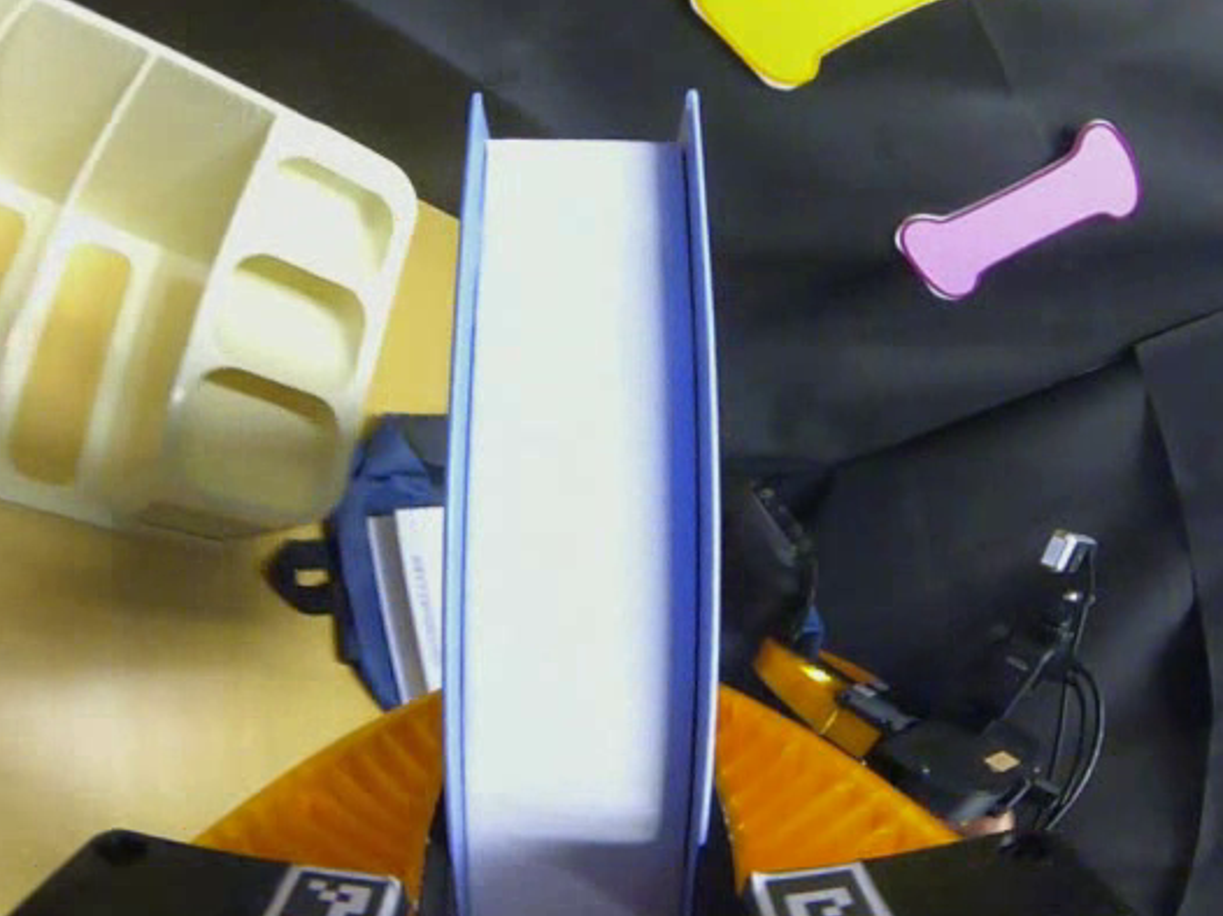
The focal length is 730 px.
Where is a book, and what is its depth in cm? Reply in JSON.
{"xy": [580, 519], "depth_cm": 11.4}
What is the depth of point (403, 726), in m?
0.119
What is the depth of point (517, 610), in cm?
10.9
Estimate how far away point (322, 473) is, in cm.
36.0
